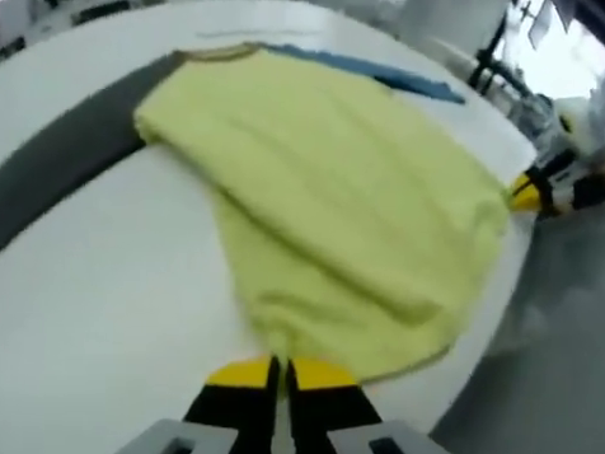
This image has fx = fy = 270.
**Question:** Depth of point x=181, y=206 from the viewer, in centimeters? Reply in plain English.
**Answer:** The distance between the camera and point x=181, y=206 comes out to 15.4 cm.

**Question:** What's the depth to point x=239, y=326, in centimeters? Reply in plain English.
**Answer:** By my estimate, point x=239, y=326 is 12.1 cm from the camera.

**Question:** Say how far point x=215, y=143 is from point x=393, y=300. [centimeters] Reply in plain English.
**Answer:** The estimated distance from point x=393, y=300 to point x=215, y=143 is 16.0 cm.

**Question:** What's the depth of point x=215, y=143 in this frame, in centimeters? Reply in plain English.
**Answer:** In camera coordinates, point x=215, y=143 has a depth of 18.4 cm.

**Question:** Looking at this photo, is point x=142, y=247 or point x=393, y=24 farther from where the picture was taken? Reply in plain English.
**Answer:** Comparing how far point x=142, y=247 and point x=393, y=24 are from the camera, the farther is point x=393, y=24.

